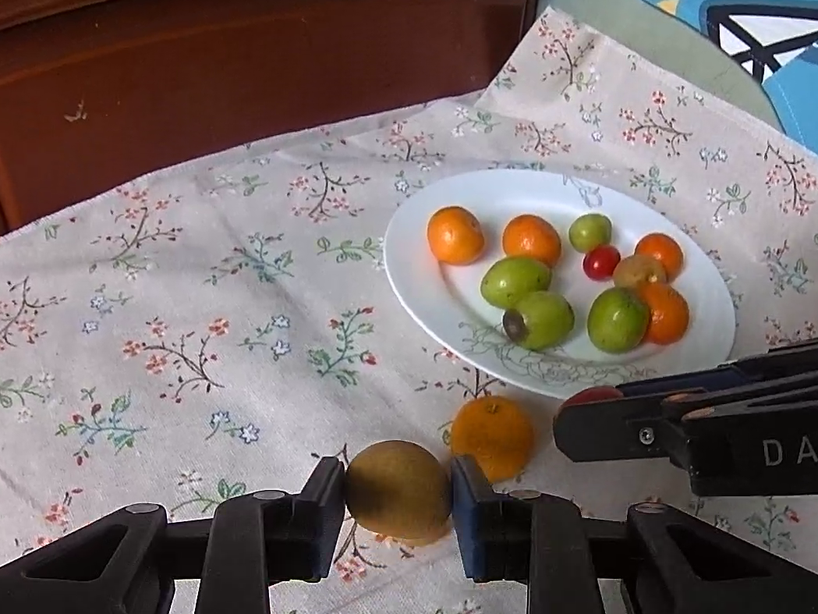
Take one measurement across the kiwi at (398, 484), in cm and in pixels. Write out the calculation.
Actual span ≈ 2.7 cm
Edge pixels: (398, 440), (398, 541)
Apparent span = 541 − 440 = 101 px
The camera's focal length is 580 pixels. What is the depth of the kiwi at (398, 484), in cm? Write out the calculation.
Depth = focal length × actual span / apparent span = 580 × 2.7 / 101 = 15.5 cm
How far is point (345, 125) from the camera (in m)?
0.421
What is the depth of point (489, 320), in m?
0.288
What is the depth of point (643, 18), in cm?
38.2
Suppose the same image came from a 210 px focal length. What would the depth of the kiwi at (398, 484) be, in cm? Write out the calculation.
Depth = focal length × actual span / apparent span = 210 × 2.7 / 101 = 5.6 cm
